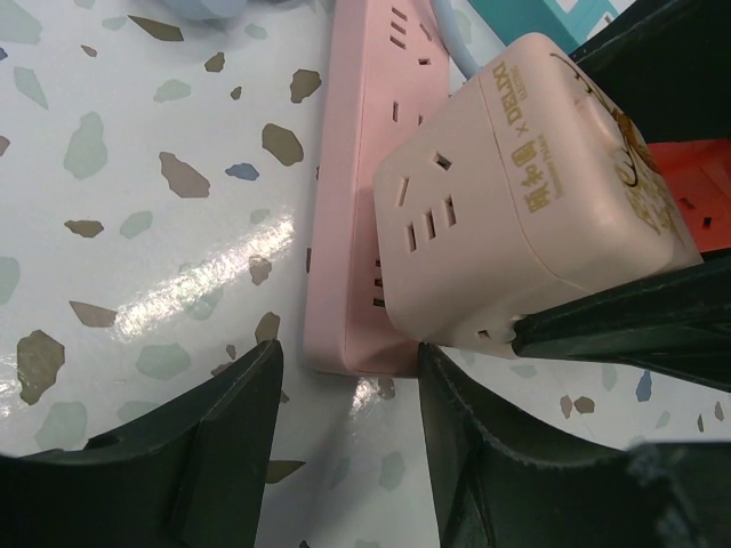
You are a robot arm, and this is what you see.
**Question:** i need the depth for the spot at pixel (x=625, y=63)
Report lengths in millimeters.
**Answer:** The spot at pixel (x=625, y=63) sits about 111 mm away.

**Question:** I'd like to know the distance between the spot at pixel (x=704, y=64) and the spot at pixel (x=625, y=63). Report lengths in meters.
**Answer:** Roughly 0.021 m.

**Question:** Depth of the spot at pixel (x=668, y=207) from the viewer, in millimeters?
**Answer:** Somewhere near 99 mm.

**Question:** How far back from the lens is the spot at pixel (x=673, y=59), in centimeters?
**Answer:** Roughly 11.1 cm from the viewpoint.

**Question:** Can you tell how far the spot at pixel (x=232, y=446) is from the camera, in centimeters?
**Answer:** About 9.2 cm from the camera.

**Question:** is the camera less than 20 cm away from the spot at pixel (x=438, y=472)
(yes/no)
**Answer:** yes

